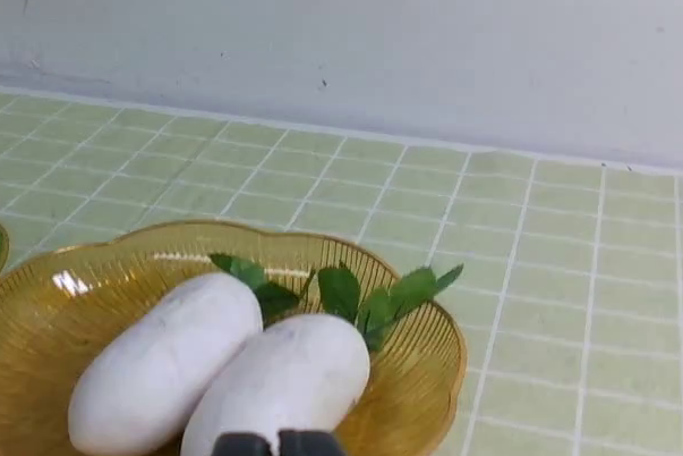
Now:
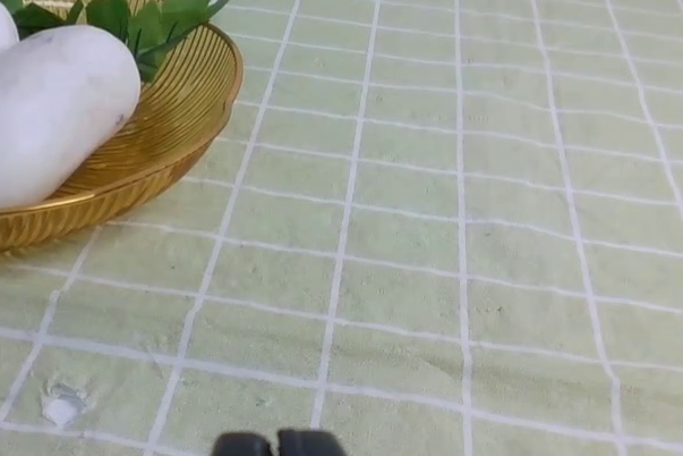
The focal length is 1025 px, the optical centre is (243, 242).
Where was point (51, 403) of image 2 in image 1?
out of view
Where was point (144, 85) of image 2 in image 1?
[372, 357]
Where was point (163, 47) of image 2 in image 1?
[390, 322]
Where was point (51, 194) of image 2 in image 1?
out of view
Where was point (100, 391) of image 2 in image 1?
out of view
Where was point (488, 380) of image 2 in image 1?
out of view
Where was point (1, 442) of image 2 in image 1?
out of view
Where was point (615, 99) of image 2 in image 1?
out of view
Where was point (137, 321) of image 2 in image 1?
out of view
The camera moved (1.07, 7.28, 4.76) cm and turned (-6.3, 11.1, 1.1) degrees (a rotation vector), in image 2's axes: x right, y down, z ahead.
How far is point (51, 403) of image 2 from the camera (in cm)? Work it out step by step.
Match in image 1: out of view, so can't triangulate
Estimated depth ≈ 32.2 cm
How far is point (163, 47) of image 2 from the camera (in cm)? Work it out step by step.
Match in image 1: (390, 322)
Lens distortion: small
With the camera's turn undone = (390, 322) rotated by (6.3, -11.1, -1.1) degrees = (190, 208)
Disparity in y = 208 - 47 = 161 px
Pixels from centre = 208 - 242 = -34 px
Depth = (focal length * move down - pixels from centre * move ahead) / disparity = (1025 * 7.28 - (-34) * 4.76) / 161 = (7462 - (-161.84)) / 161 = 7623.84 / 161 = 47.4 cm
